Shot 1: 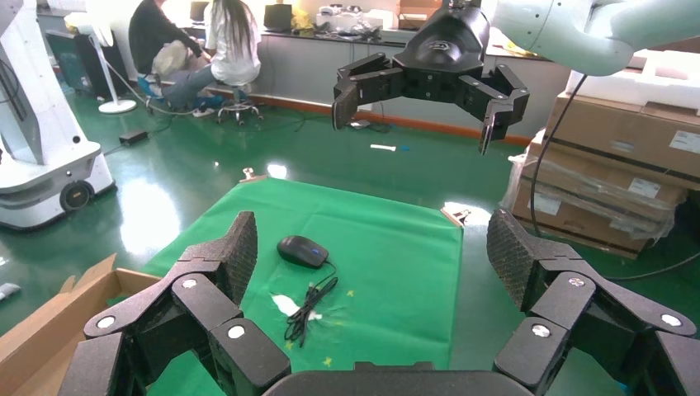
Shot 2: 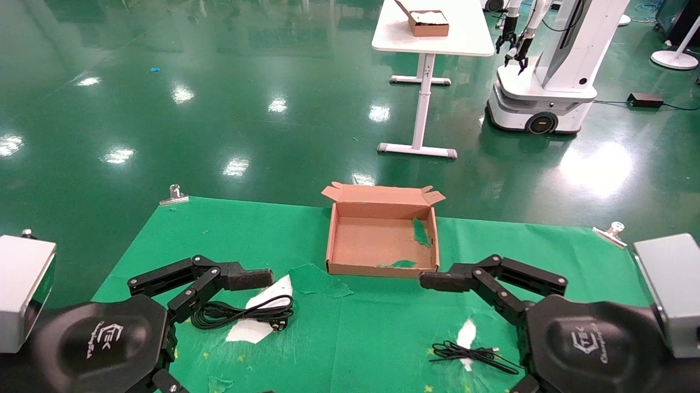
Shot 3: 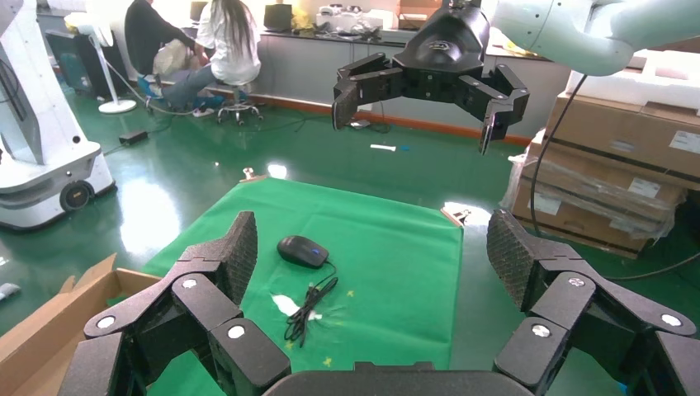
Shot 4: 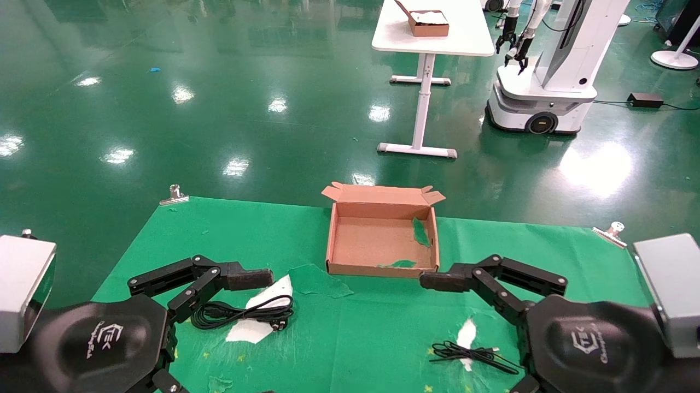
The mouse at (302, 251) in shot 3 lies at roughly 68.4 centimetres from the camera.
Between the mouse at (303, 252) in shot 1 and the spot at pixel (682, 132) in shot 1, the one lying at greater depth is the spot at pixel (682, 132) in shot 1.
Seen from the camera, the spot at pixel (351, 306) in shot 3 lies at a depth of 61.9 centimetres.
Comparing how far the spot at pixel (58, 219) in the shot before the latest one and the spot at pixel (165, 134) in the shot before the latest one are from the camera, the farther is the spot at pixel (165, 134) in the shot before the latest one.
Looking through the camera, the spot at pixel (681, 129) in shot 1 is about 123.4 centimetres away.
